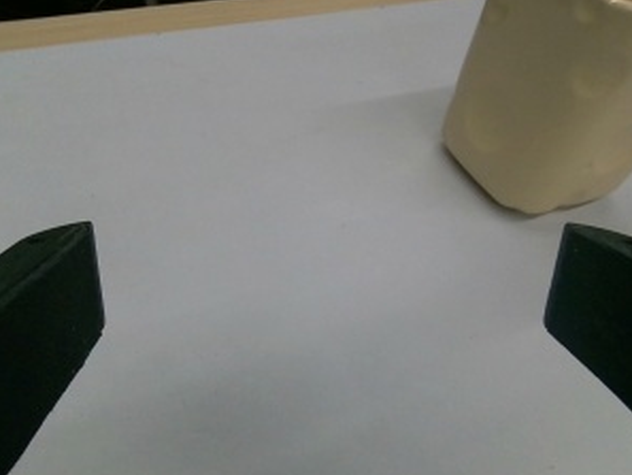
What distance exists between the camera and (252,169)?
256mm

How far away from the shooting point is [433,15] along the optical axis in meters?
0.40

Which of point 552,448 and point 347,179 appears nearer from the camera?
point 552,448

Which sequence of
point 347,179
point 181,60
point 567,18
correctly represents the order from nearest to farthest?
1. point 567,18
2. point 347,179
3. point 181,60

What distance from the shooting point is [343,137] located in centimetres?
28.2

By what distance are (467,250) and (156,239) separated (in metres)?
0.15

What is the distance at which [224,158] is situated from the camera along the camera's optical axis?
0.26m

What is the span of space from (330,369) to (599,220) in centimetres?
17.1

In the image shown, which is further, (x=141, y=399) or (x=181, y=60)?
(x=181, y=60)

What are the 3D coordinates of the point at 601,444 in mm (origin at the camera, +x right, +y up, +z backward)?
(104, -75, -173)

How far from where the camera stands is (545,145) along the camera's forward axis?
213mm

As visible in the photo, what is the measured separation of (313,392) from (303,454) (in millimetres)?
23

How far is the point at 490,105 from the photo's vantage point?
23.2 centimetres

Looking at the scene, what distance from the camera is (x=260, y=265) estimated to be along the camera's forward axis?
0.697 feet

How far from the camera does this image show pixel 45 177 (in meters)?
0.24

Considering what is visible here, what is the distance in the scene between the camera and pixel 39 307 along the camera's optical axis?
0.07 metres

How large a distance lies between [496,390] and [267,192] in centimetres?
14.1

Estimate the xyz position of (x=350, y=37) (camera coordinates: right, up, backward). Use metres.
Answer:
(0.026, 0.158, -0.364)

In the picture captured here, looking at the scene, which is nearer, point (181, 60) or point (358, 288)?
point (358, 288)

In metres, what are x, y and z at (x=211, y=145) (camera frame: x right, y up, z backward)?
(-0.061, 0.053, -0.266)

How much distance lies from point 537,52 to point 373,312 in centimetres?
13.2

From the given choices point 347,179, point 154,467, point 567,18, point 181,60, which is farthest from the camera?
point 181,60

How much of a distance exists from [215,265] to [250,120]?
0.11 m
